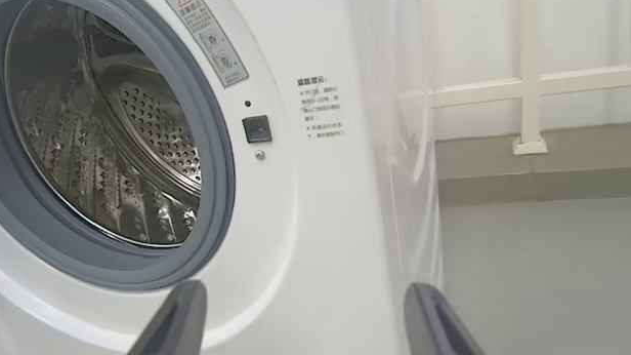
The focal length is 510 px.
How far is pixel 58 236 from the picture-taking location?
1.896ft

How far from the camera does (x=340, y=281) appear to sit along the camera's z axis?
443mm

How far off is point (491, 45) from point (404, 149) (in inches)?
31.88

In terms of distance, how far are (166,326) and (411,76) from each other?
0.52 meters

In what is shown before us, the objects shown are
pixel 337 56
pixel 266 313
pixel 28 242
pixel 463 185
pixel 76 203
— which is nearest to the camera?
pixel 337 56

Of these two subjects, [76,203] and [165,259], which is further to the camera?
[76,203]

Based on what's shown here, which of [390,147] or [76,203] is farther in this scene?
[76,203]

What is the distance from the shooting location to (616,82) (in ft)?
3.86

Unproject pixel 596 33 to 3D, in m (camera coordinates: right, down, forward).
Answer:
(0.604, -0.306, 1.174)

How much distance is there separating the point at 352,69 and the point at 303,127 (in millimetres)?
57

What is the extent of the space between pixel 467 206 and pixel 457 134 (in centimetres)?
21.6

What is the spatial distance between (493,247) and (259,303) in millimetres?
676

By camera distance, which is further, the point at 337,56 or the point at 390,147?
the point at 390,147

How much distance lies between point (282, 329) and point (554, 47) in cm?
101.5

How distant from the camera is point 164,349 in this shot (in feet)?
0.27

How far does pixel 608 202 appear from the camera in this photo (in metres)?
1.10

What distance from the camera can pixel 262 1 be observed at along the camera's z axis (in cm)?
36.7

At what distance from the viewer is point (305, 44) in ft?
1.22

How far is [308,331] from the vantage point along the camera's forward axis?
0.48 m

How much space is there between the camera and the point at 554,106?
1307mm

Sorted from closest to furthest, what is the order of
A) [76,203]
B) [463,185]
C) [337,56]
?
[337,56], [76,203], [463,185]

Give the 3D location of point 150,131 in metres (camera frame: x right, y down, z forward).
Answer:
(-0.280, -0.076, 0.856)

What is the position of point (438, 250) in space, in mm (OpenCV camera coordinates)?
(187, 112, 778)
